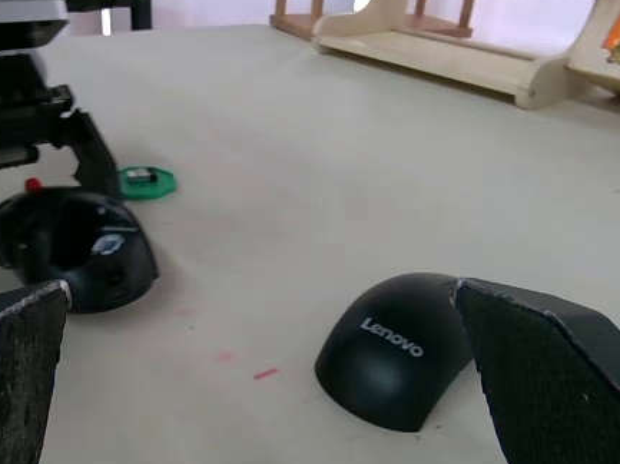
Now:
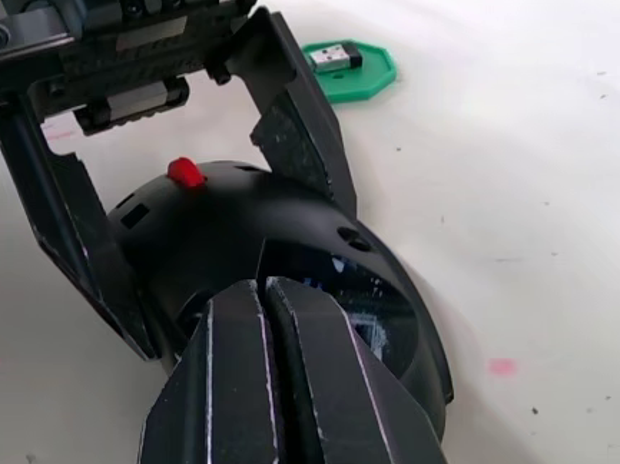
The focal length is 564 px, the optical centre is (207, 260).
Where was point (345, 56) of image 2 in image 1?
[148, 174]
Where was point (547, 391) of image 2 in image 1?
[210, 323]
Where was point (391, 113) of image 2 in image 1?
[169, 206]
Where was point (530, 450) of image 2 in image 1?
[194, 343]
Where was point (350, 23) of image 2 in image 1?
[159, 159]
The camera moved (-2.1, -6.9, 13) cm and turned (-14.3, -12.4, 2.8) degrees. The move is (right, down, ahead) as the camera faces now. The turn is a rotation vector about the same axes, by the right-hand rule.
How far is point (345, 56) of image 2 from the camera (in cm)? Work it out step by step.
Same point in image 1: (148, 174)
Lens distortion: small
With the camera's turn undone = (148, 174) rotated by (14.3, 12.4, -2.8) degrees = (263, 21)
Parallax in x = 263 - 345 = -82 px
Pixels from centre = 263 - 207 = 56 px
Depth = (focal length * move right - pixels from centre * move ahead) / parallax = (564 * (-2.1) - 56 * 13) / (-82) = (-1184.4 - 728) / (-82) = -1912.4 / (-82) = 23.3 cm
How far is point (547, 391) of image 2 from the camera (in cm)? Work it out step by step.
Same point in image 1: (210, 323)
Lens distortion: small
With the camera's turn undone = (210, 323) rotated by (14.3, 12.4, -2.8) degrees = (335, 177)
Parallax in y = 177 - 391 = -214 px
Pixels from centre = 177 - 260 = -83 px
Depth = (focal length * move down - pixels from centre * move ahead) / parallax = (564 * (-6.9) - (-83) * 13) / (-214) = (-3891.6 - (-1079)) / (-214) = -2812.6 / (-214) = 13.1 cm
